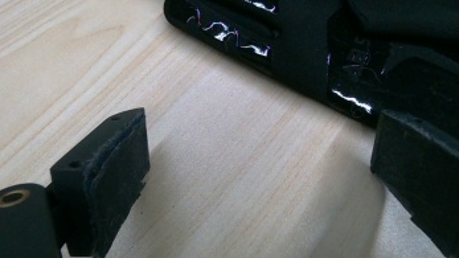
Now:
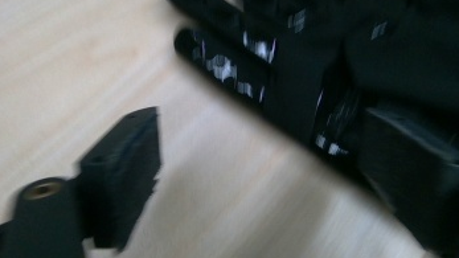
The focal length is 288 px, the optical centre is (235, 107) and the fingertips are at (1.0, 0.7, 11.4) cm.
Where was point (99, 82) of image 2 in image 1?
[85, 61]
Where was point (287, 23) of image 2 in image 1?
out of view
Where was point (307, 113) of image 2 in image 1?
[318, 68]
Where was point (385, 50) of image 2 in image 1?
out of view
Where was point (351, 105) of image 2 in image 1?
[362, 51]
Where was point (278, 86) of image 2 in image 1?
[283, 45]
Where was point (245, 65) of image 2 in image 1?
[245, 28]
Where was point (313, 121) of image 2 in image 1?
[327, 76]
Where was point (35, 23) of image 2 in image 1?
[10, 6]
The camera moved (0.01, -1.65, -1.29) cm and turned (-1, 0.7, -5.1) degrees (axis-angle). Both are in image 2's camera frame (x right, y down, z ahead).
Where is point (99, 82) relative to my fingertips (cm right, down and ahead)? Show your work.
Same point in image 1: (85, 61)
Lens distortion: small
With the camera's turn undone = (85, 61) rotated by (1, -0.7, 5.1) degrees = (85, 42)
Parallax in y = 42 - 82 = -40 px
Pixels from centre = 42 - 107 = -65 px
Depth = (focal length · move down - pixels from centre · move ahead) / parallax = (288 · (-1.65) - (-65) · (-1.29)) / (-40) = (-475.2 - 83.85) / (-40) = -559.05 / (-40) = 14.0 cm
Right of the camera = (x - centre x) · depth / focal length = (99 - 235) · 14.0 / 288 = -6.6 cm
Down from the camera = (y - centre y) · depth / focal length = (82 - 107) · 14.0 / 288 = -1.2 cm
Offset = (right, down, depth) - fingertips = (-6.6, -1.2, 14.0) - (1.0, 0.7, 11.4) = (-7.6, -1.9, 2.6) cm
Between the fingers? no
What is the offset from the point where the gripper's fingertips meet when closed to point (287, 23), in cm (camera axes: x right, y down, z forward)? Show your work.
Same point in image 1: out of view, so can't triangulate
Depth ≈ 14.2 cm
Right of the camera = (x - centre x) · depth / focal length = (287 - 235) · 14.2 / 288 = 2.6 cm
Down from the camera = (y - centre y) · depth / focal length = (23 - 107) · 14.2 / 288 = -4.1 cm
Offset = (right, down, depth) - fingertips = (2.6, -4.1, 14.2) - (1.0, 0.7, 11.4) = (1.6, -4.8, 2.8) cm
Between the fingers? no
